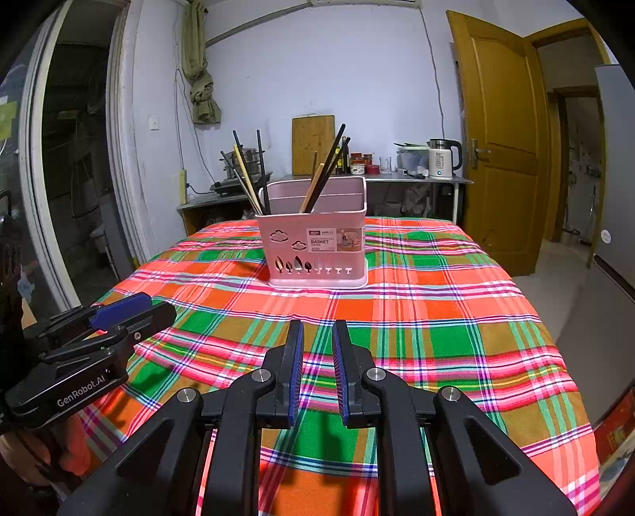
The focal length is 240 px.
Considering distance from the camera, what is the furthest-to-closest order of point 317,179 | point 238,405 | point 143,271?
point 143,271, point 317,179, point 238,405

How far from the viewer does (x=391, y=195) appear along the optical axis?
1617mm

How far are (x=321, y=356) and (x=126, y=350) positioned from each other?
0.579ft

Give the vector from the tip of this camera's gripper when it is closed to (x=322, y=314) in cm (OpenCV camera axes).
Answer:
(0.7, 2.1, 16.1)

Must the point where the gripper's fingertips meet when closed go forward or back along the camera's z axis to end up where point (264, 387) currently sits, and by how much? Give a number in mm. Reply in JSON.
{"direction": "back", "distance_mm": 57}

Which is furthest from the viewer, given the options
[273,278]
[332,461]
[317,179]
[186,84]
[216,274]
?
[186,84]

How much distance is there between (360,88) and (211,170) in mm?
1302

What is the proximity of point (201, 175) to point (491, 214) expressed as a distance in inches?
82.23

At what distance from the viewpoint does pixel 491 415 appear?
132 mm

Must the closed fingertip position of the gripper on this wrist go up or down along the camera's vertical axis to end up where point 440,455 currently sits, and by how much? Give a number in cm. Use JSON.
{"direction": "down", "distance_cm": 1.9}

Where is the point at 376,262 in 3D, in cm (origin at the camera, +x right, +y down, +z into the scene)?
(9.9, -0.6, 39.0)

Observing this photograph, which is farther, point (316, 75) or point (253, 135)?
point (253, 135)

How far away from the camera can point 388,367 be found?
0.205m

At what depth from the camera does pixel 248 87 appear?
4.719ft

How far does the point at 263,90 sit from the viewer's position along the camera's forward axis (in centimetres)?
145.0

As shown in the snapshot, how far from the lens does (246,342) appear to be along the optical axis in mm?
255

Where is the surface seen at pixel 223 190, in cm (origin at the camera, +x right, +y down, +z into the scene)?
(-57.5, -47.0, 139.5)

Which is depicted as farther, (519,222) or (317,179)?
(519,222)

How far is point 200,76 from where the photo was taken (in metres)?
1.298

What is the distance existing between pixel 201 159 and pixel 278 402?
1934 millimetres

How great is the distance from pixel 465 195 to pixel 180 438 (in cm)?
168.7

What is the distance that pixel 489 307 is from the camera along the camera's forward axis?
24.3 cm

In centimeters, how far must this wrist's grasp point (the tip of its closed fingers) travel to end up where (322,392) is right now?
9.5

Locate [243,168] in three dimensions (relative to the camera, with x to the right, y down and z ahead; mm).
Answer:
(-99, -136, 310)

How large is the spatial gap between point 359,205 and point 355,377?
28.4cm

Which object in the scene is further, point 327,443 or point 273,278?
point 273,278

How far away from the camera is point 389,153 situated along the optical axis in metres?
1.567
